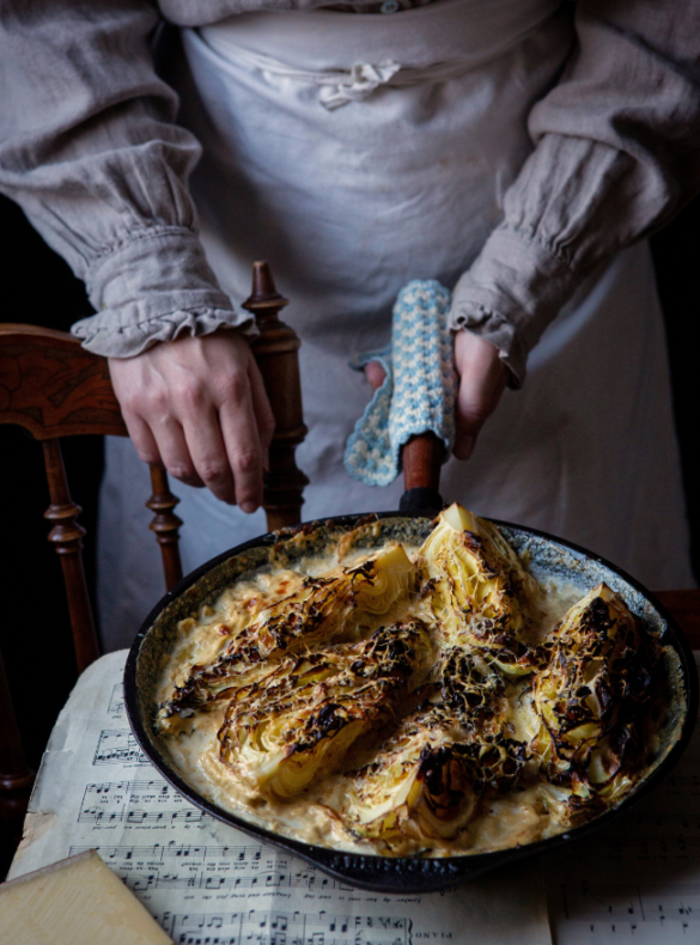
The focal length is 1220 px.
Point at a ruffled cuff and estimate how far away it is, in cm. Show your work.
Location: (154, 294)
Opposite edges: (73, 325), (214, 280)
Span in the image = √((214 - 73)² + (325 - 280)²) = 148 px
Physical span ≈ 9.4 cm
Distance = focal length · physical span / span in the image = 1220 · 9.4 / 148 = 77.5 cm
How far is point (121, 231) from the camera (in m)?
0.793
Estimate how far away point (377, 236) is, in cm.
94.3
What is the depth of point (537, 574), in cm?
67.5
